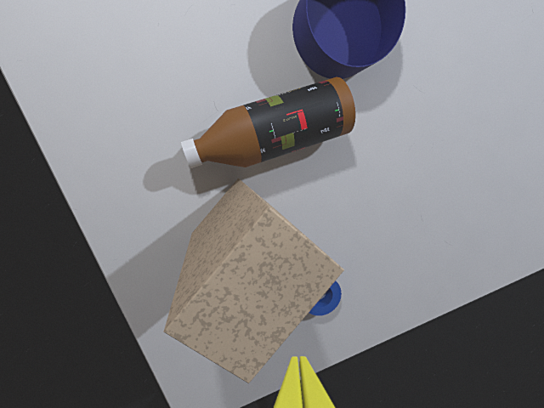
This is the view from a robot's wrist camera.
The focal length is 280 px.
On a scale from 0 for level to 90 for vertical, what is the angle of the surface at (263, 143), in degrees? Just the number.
23
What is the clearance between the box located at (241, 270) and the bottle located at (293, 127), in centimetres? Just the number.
1.4
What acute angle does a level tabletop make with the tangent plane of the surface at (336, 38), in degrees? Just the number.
0
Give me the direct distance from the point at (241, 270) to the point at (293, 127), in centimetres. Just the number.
18.7
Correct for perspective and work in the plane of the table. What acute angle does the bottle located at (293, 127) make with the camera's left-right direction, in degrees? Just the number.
18
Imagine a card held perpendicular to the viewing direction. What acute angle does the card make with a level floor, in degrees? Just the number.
15
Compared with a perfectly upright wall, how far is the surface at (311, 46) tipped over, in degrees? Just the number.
0
